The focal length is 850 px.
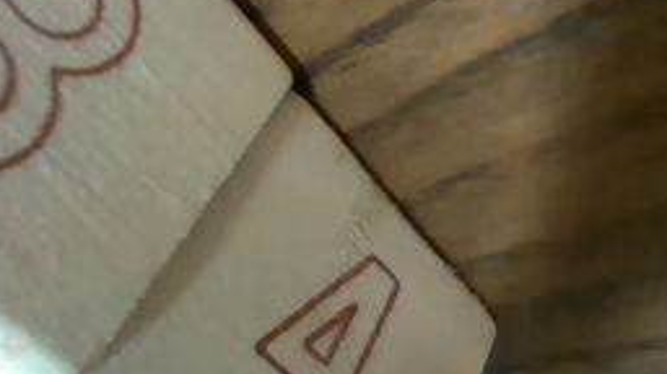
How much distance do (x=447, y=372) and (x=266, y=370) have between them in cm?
1.9

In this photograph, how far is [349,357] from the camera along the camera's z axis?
0.07m

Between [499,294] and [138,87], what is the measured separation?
3.7cm

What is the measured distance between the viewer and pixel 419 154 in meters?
0.07

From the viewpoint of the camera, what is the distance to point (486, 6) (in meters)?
0.06

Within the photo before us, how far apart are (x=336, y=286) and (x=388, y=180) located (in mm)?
11

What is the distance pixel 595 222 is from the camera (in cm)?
6.5

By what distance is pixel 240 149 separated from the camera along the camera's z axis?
0.204 ft

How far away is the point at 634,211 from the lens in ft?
0.20

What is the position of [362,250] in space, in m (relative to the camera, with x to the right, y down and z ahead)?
(0.003, 0.005, 0.069)

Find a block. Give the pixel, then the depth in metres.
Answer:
(37, 146), 0.054 metres

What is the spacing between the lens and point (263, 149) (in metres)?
0.07

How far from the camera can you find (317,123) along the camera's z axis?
0.227 ft

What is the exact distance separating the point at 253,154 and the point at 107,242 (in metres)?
0.01

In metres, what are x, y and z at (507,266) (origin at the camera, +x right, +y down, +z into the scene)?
(0.015, 0.007, 0.073)
